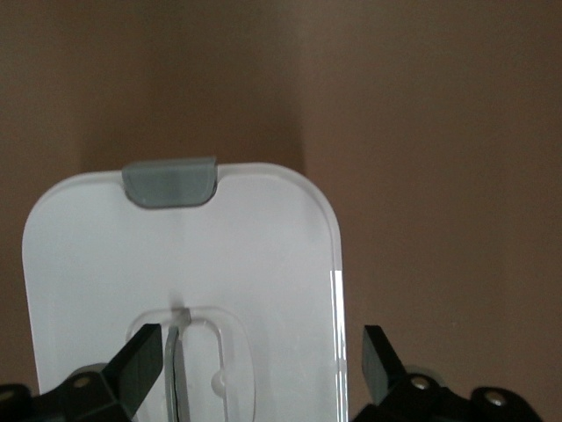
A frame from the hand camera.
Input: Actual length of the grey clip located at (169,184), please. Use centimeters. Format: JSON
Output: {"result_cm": 6.2}
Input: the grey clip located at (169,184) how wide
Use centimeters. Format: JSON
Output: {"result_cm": 3.2}
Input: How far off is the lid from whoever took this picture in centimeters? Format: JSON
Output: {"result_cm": 24.4}
